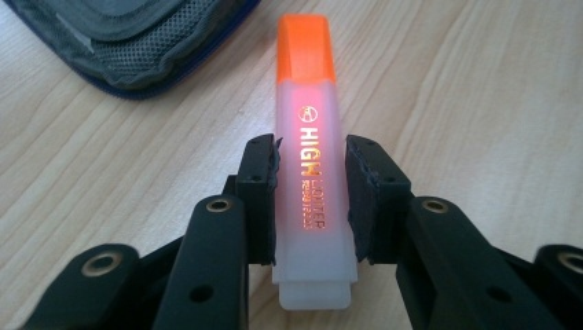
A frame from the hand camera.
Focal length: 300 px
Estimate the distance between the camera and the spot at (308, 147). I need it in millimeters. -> approx. 94 mm
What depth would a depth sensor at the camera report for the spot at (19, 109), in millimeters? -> approx. 124 mm
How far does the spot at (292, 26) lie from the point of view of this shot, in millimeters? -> approx. 120 mm
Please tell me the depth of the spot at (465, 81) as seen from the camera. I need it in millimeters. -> approx. 141 mm
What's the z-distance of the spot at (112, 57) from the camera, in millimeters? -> approx. 124 mm
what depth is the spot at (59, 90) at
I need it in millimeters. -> approx. 129 mm
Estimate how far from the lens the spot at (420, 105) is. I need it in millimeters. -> approx. 134 mm
